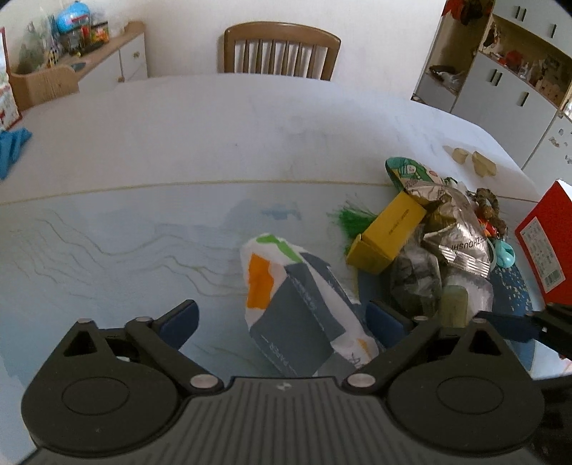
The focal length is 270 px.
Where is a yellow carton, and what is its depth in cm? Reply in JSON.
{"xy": [374, 249], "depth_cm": 18.5}
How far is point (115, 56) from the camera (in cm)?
51.3
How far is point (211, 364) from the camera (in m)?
0.149
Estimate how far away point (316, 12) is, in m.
0.776
